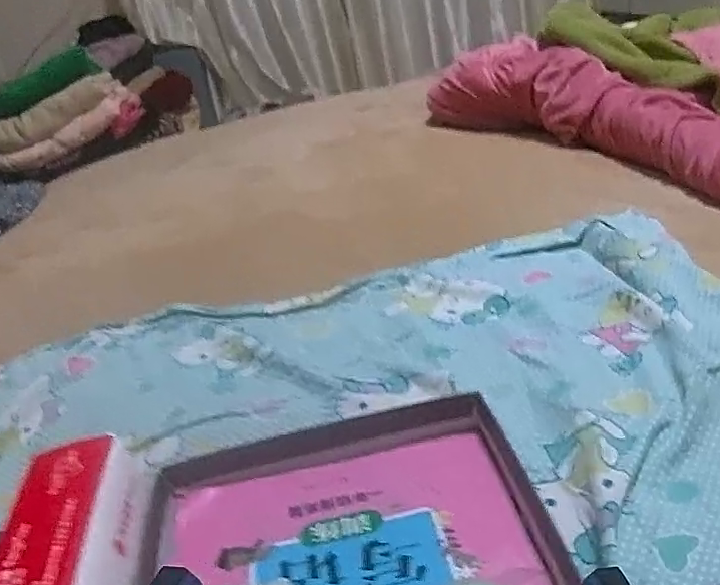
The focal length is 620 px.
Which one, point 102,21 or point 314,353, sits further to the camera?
point 102,21

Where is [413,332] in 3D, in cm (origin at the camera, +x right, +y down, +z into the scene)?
(4.7, 3.5, 54.8)

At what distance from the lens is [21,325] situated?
0.773 m

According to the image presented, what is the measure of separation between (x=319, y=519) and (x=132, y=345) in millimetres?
363

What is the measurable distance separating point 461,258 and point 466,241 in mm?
50

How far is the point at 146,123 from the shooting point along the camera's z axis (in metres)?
1.952

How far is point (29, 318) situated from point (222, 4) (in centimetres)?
226.4

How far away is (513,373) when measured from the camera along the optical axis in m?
0.467

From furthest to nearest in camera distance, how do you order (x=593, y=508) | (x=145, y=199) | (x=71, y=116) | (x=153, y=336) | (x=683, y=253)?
(x=71, y=116) > (x=145, y=199) > (x=153, y=336) > (x=683, y=253) > (x=593, y=508)

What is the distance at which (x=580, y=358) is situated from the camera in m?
0.460

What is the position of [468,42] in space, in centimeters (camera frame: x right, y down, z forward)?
(50.8, -125.1, 285.9)

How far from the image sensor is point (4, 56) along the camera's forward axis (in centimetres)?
237.0

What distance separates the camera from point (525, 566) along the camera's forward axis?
0.987 feet

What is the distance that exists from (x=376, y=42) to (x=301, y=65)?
1.187 feet

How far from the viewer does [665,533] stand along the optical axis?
0.296m

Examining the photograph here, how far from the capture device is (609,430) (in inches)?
14.42

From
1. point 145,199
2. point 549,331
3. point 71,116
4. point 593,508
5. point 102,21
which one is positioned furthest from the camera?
point 102,21

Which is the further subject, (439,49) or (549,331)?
(439,49)

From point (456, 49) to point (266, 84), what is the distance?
3.022 ft

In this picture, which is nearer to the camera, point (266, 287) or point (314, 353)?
point (314, 353)

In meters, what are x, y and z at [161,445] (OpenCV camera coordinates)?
(-0.163, 0.119, 0.476)

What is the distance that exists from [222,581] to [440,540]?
132 mm

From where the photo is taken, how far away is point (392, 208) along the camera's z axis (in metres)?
0.845
